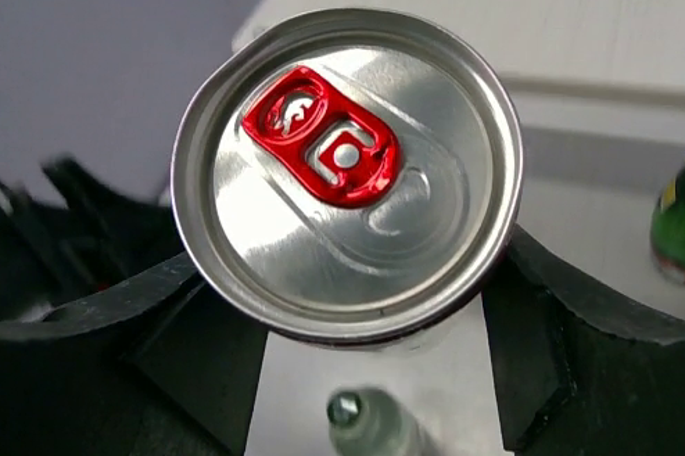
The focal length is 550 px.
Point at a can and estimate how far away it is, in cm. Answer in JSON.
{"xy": [348, 157], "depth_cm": 8.8}
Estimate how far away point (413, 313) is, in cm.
7.9
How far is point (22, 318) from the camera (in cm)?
29.7
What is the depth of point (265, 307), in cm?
8.0
